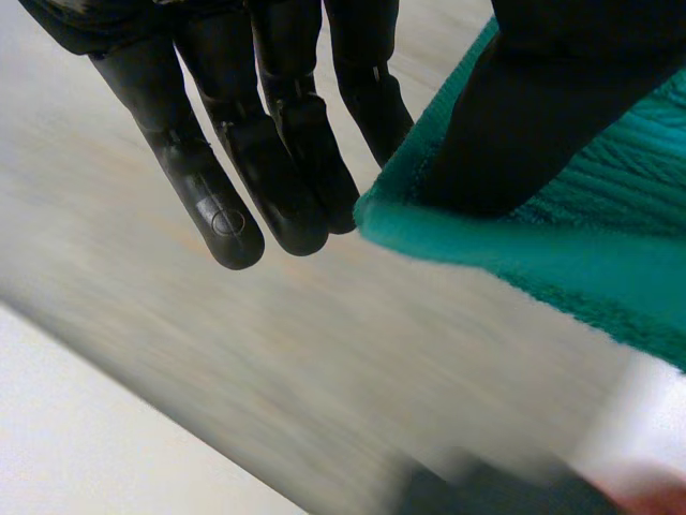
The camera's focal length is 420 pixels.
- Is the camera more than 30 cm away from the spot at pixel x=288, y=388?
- yes
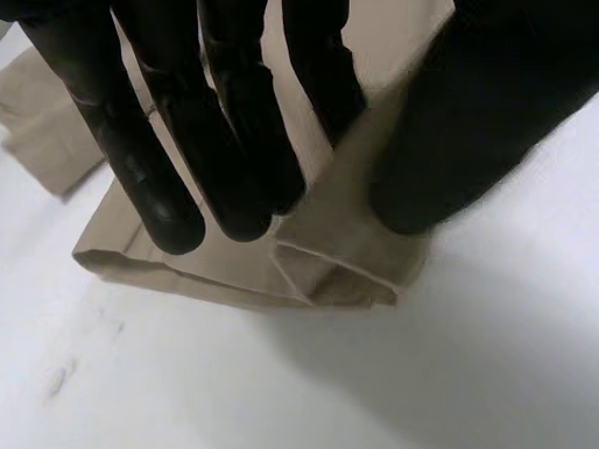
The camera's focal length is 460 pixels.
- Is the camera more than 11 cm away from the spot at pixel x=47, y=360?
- yes
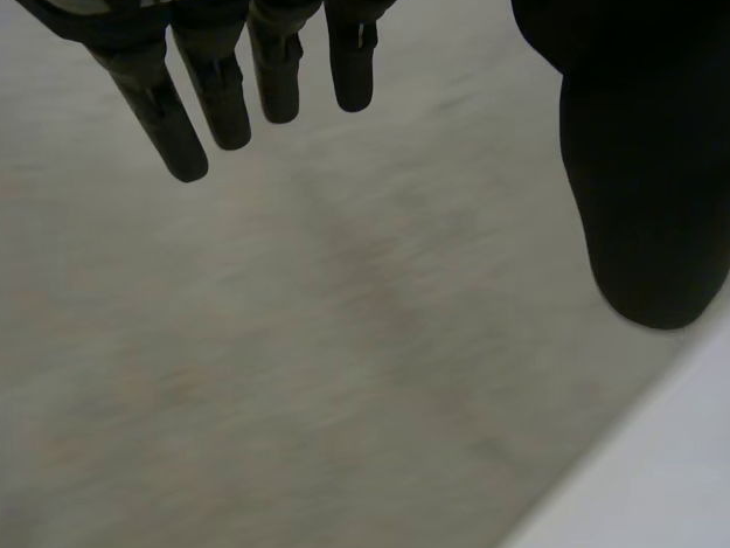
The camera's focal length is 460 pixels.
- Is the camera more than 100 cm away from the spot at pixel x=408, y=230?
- no
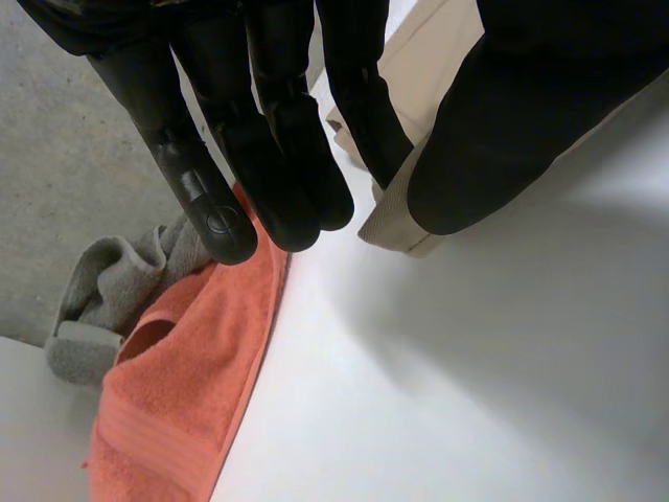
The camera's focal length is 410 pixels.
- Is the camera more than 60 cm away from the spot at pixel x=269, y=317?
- no
